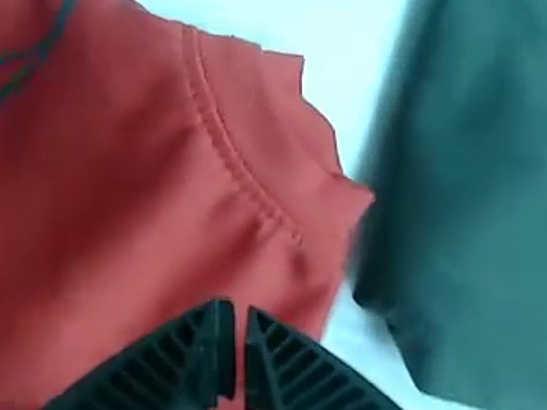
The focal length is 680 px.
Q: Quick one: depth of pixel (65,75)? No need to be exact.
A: 19cm or so.
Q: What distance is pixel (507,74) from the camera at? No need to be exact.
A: Pixel (507,74) sits about 20cm away.
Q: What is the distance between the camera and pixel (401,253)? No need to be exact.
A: Pixel (401,253) sits about 19cm away.
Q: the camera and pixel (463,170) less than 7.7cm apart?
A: no
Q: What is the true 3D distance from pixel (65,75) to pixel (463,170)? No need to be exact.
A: Close to 11cm.
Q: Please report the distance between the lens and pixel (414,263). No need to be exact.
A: 19cm, roughly.
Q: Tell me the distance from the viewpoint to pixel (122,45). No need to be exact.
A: Pixel (122,45) sits about 19cm away.
